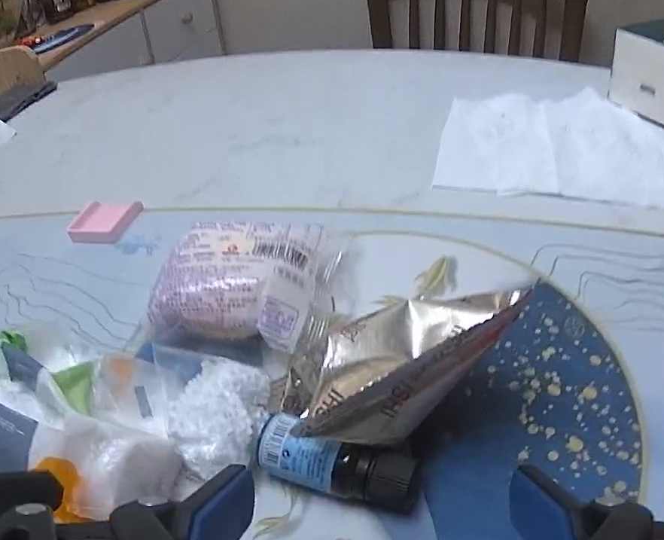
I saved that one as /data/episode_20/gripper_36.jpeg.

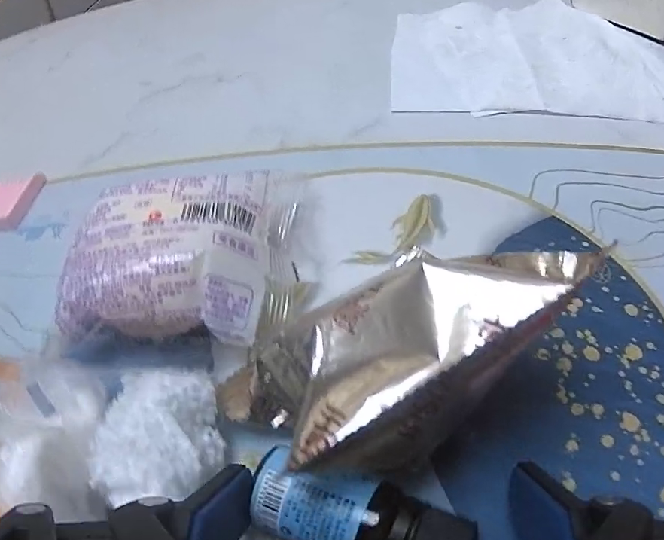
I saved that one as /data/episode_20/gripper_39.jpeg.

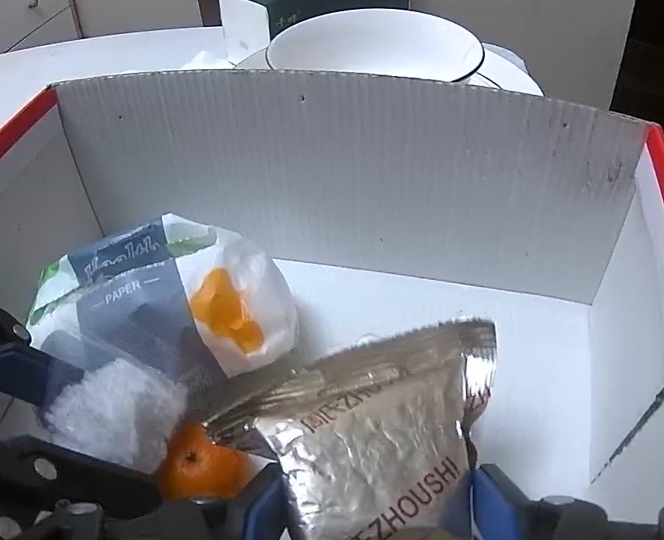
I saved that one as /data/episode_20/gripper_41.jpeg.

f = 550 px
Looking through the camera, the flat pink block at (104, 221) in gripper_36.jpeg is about 14.6 inches away.
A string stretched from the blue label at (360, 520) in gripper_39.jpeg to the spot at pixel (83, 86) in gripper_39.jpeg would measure 15.0 inches.
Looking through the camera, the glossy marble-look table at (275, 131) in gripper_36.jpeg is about 17.7 inches away.
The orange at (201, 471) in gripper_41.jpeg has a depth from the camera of 7.2 inches.
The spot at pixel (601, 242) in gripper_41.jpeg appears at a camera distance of 9.0 inches.
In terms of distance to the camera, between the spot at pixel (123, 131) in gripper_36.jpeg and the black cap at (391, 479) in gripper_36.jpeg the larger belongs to the spot at pixel (123, 131) in gripper_36.jpeg.
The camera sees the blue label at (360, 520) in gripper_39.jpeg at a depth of 5.1 inches.
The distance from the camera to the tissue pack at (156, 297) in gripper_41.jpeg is 7.7 inches.
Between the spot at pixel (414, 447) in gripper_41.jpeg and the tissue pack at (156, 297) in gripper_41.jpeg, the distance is 4.4 inches.
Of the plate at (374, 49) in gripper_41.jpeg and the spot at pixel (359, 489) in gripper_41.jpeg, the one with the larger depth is the plate at (374, 49) in gripper_41.jpeg.
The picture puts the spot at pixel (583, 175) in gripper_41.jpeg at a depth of 8.3 inches.
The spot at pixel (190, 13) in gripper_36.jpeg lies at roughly 42.7 inches from the camera.
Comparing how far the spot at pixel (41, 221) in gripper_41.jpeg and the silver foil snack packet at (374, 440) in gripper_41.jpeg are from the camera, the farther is the spot at pixel (41, 221) in gripper_41.jpeg.
